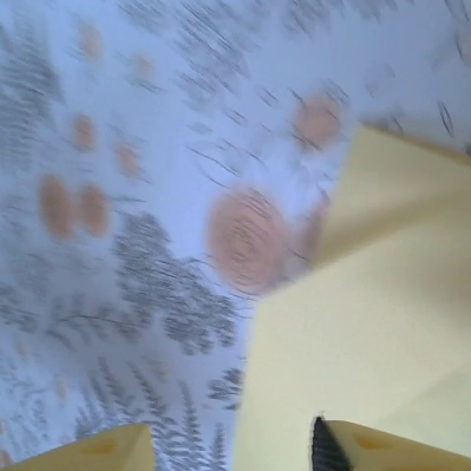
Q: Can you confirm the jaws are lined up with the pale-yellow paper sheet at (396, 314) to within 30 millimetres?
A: nope
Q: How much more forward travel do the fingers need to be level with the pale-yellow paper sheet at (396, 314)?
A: Around 5.3 centimetres to go.
